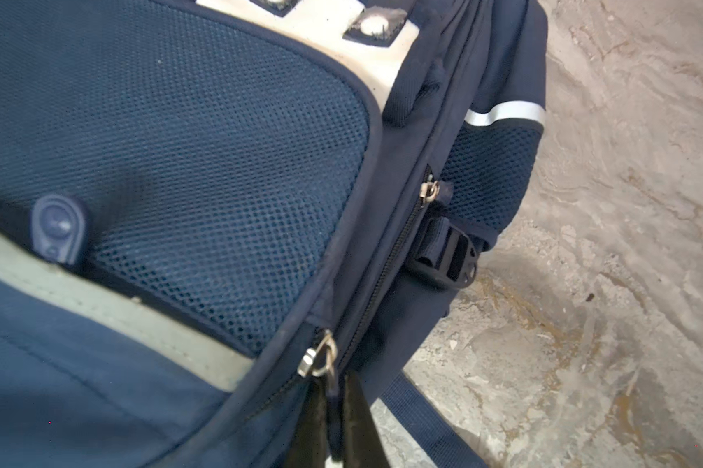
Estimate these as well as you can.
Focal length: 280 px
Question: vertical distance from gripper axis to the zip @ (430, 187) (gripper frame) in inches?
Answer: 1.9 inches up relative to the gripper axis.

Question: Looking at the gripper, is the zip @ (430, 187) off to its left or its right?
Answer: Right!

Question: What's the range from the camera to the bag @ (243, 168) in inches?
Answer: Somewhere near 3.2 inches.

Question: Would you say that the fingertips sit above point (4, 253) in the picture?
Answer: No.

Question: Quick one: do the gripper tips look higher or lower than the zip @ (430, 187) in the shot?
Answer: The gripper tips are lower in the shot.

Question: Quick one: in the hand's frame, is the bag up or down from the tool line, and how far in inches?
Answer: Roughly 2.6 inches up.

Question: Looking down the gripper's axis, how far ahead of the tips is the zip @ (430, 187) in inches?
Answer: It's 2.1 inches.

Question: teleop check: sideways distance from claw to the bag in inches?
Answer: 1.0 inches to the left to line up with the bag.

